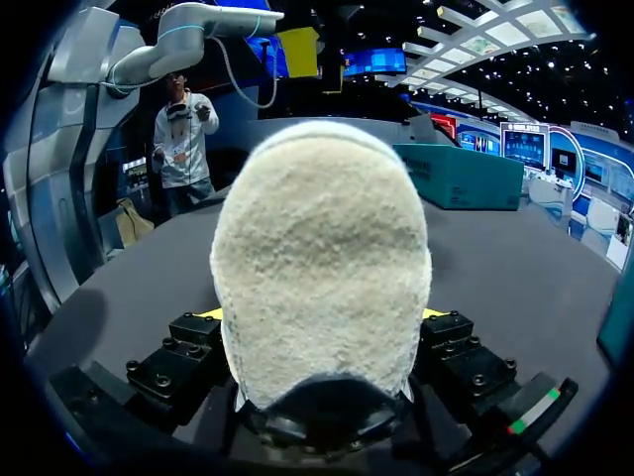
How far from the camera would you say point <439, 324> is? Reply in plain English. Approximately 0.07 m.
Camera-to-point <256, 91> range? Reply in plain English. Maybe 2.28 m.
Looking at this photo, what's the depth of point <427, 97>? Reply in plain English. 4.18 m or so.
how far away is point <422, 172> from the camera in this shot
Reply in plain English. Its depth is about 0.49 m.
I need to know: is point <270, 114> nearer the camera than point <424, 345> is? no
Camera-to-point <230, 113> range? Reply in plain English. 2.26 m.
